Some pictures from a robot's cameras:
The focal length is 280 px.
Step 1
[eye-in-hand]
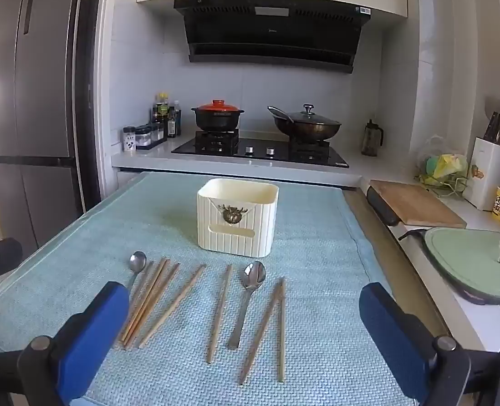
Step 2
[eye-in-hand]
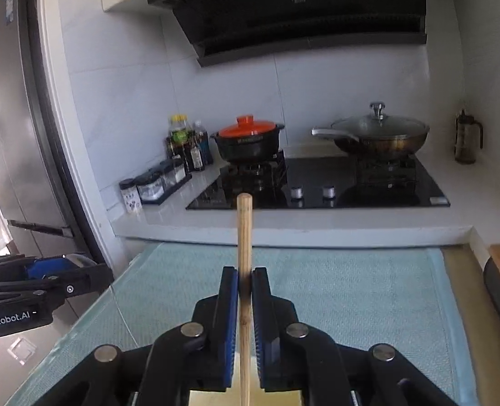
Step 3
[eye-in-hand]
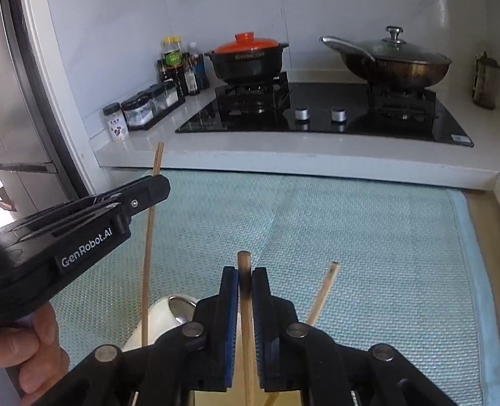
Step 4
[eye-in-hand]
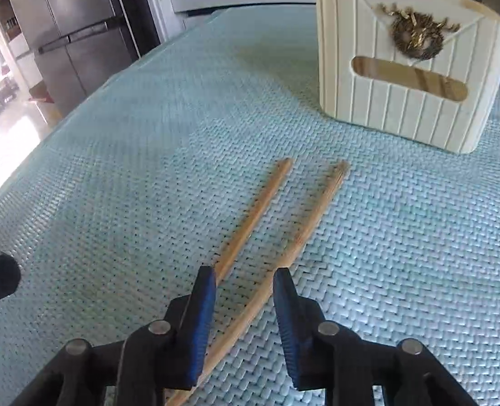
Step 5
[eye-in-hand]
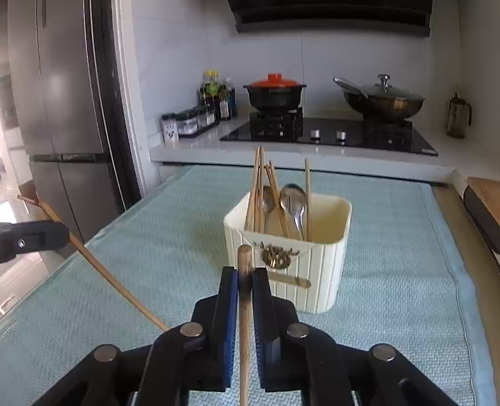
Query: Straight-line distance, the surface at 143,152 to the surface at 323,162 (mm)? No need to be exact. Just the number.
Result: 621
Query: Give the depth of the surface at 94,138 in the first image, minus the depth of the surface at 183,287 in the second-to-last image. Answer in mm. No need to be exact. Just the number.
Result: 824
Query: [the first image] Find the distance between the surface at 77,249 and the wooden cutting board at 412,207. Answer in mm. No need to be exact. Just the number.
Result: 865
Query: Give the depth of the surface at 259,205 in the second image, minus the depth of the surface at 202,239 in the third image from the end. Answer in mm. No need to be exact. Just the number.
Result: 306
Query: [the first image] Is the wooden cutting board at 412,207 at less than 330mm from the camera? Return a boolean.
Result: false
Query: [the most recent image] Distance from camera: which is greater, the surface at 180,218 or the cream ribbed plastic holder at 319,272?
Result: surface at 180,218
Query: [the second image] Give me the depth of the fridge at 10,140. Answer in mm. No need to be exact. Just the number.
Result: 789
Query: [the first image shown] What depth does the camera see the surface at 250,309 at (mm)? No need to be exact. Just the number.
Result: 445
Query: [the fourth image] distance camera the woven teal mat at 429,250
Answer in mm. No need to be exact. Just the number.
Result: 147
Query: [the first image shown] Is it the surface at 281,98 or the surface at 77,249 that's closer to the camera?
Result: surface at 77,249
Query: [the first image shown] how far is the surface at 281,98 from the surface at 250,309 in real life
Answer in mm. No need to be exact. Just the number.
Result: 1283
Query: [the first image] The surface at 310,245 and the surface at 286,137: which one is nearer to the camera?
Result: surface at 310,245
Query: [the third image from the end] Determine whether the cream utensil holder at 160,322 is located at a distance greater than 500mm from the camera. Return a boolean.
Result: false
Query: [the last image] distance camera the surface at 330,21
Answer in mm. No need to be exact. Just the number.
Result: 971
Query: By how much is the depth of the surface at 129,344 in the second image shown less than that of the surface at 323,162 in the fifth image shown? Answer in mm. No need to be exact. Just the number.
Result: 329
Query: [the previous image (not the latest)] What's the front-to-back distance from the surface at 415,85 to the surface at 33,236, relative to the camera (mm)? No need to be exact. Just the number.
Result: 29
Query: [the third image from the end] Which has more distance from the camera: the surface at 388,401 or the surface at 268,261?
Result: surface at 268,261
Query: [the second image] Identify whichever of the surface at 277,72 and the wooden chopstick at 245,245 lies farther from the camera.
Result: surface at 277,72
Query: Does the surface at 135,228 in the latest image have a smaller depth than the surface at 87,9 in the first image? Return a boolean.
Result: true
